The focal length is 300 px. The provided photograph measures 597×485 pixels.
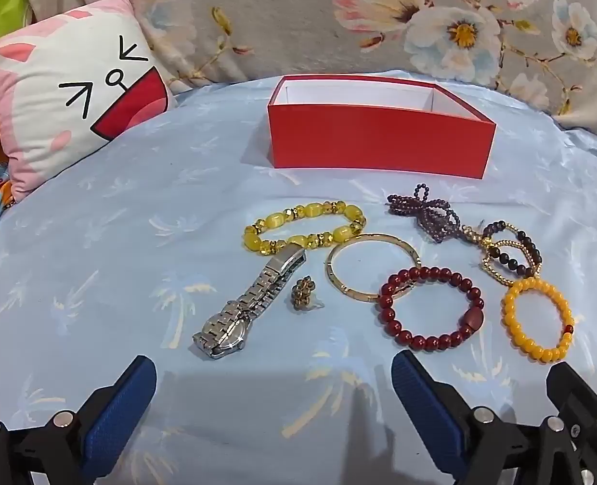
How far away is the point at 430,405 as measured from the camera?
7.7 centimetres

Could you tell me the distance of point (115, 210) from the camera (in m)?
0.249

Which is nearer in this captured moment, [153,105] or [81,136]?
[81,136]

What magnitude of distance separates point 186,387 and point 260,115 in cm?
40.8

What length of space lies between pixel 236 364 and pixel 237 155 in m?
0.248

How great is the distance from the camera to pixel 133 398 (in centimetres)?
8.1

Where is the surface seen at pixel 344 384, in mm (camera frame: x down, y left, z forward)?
(66, -23, 126)

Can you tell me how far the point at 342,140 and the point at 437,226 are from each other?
12.0 cm

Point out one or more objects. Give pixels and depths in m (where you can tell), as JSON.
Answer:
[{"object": "small earring", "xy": [304, 294], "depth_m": 0.157}, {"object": "orange bead bracelet", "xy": [538, 320]}, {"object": "pink cartoon-face pillow", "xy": [69, 87], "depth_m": 0.324}, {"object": "dark red bead bracelet", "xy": [430, 308]}, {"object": "silver watch", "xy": [245, 311], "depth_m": 0.154}, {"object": "open red box", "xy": [380, 142], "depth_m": 0.265}]

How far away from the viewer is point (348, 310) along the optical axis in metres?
0.159

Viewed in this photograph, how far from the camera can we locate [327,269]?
182 mm

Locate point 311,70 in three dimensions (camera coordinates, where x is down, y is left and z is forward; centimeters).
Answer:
(-36.5, -3.5, 55.4)

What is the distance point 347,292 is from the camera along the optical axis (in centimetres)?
16.7

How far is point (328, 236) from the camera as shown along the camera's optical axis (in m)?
0.197

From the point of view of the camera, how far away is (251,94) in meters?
0.493

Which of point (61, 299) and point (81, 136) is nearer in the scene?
point (61, 299)

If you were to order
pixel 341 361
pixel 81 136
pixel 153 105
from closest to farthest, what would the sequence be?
pixel 341 361 < pixel 81 136 < pixel 153 105

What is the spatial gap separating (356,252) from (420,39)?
1.802 feet
